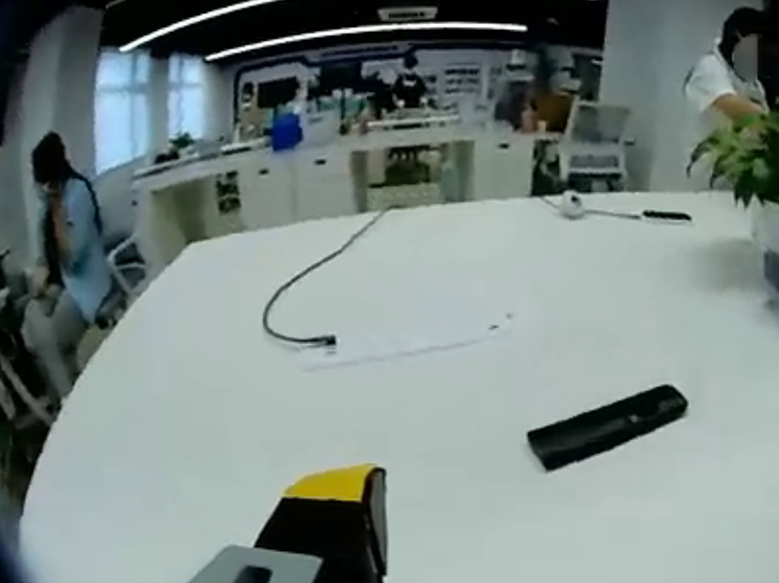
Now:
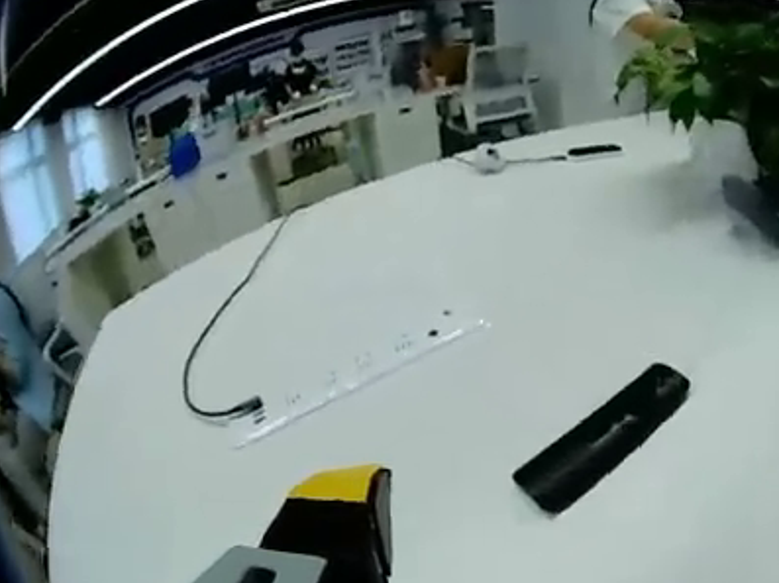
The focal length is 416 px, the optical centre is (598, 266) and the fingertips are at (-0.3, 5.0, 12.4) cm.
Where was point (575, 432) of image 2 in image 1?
[588, 415]
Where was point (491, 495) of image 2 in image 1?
[502, 451]
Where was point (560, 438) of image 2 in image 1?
[573, 419]
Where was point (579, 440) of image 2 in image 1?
[590, 421]
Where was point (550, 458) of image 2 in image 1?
[561, 430]
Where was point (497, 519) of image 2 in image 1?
[503, 472]
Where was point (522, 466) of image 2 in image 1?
[538, 428]
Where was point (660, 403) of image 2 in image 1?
[661, 413]
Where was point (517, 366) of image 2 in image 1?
[554, 364]
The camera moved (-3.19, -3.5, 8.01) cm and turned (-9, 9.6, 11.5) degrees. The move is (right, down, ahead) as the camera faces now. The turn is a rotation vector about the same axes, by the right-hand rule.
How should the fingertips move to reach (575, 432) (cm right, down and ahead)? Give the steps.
In image 1: (588, 415)
Lens distortion: small
Corrected for the turn = (588, 415) rotated by (9, -9.6, -11.5) degrees = (542, 352)
Parallax in y = 352 − 432 = -80 px
Pixels from centre = 352 − 266 = 86 px
Depth = (focal length × move down − pixels from centre × move ahead) / parallax = (416 × (-3.5) − 86 × 8.01) / (-80) = (-1456 − 688.86) / (-80) = -2144.86 / (-80) = 26.8 cm
Right of the camera ≈ -1.6 cm
Down from the camera ≈ 11.4 cm
From the fingertips = (right, down, depth) − fingertips = (-1.6, 11.4, 26.8) − (-0.3, 5.0, 12.4) = (-1.3, 6.4, 14.4) cm
Between the fingers? no
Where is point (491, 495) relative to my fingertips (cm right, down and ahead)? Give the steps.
In image 1: (502, 451)
Lens distortion: too large to triangulate
Estimated depth ≈ 24.0 cm
Right of the camera ≈ -7.1 cm
Down from the camera ≈ 15.2 cm
From the fingertips = (right, down, depth) − fingertips = (-7.1, 15.2, 24.0) − (-0.3, 5.0, 12.4) = (-6.8, 10.2, 11.6) cm
Between the fingers? no
